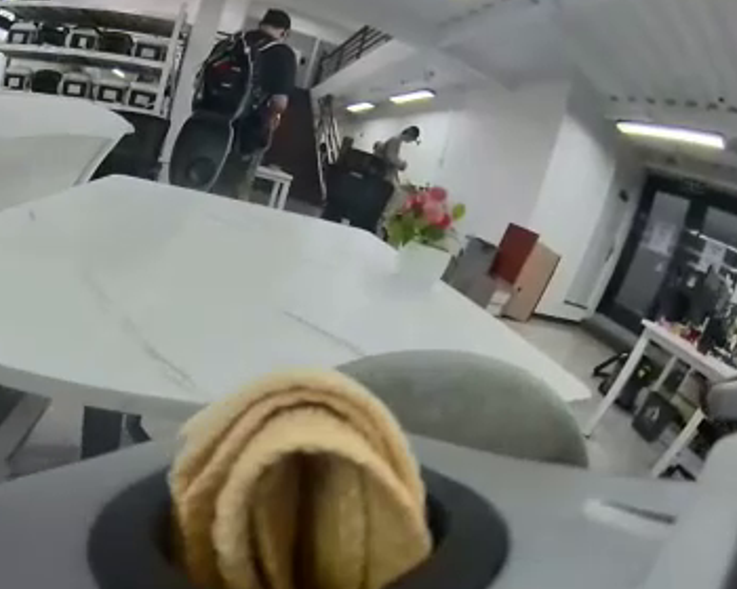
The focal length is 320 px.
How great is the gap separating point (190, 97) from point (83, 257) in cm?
318.9

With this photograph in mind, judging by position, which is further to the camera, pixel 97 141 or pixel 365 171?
pixel 365 171

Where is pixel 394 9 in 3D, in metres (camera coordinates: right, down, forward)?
(0.486, -3.068, 2.778)

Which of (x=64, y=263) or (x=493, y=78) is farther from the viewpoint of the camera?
(x=493, y=78)

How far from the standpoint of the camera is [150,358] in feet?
0.502

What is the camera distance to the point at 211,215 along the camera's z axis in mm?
508

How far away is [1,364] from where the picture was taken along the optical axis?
89 millimetres

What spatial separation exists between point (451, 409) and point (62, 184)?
1.903 ft

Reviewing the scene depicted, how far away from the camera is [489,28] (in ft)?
7.994

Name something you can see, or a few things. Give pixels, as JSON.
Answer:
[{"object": "bunched-up mustard-yellow cloth", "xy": [304, 514]}]

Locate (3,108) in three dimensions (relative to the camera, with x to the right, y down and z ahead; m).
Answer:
(-0.271, -0.145, 0.113)

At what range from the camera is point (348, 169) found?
6.884ft

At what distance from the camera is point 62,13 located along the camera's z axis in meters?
1.237

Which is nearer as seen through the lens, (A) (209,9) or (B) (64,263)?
(B) (64,263)

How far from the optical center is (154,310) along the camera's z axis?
195 mm

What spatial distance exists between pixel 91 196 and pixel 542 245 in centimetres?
391.9

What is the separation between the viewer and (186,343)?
0.180m

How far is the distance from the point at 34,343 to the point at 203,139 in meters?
1.521
